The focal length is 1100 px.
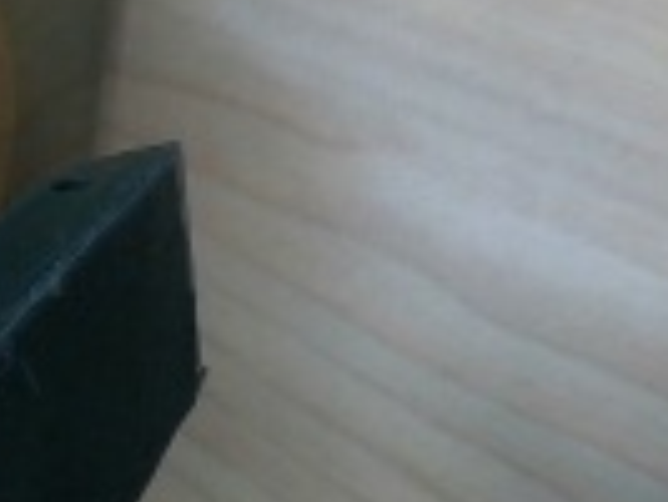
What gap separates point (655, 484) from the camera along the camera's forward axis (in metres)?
0.161

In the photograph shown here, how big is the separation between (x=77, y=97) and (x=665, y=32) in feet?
0.374

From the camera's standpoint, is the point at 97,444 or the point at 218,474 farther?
the point at 218,474

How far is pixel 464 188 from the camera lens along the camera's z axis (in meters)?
0.192

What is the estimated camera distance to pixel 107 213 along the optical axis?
8.6cm

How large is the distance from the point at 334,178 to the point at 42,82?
0.192ft

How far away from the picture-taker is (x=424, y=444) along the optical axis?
17.4cm

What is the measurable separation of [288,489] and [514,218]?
0.058 metres

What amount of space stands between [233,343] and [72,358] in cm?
11.1

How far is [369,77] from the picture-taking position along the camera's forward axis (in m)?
0.208

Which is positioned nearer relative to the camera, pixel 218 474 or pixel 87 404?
pixel 87 404

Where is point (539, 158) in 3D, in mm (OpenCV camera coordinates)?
(37, -16, 191)

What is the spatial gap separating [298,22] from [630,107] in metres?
0.069

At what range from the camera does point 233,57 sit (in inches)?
8.64

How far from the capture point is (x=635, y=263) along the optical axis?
0.177 metres

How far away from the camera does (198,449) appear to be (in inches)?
7.27

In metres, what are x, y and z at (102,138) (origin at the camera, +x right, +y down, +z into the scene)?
(-0.043, -0.022, 0.219)

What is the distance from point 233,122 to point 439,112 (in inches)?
1.57

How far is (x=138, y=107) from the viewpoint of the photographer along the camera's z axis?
220 millimetres

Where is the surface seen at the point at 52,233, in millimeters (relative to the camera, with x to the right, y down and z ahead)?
(-20, -1, 84)
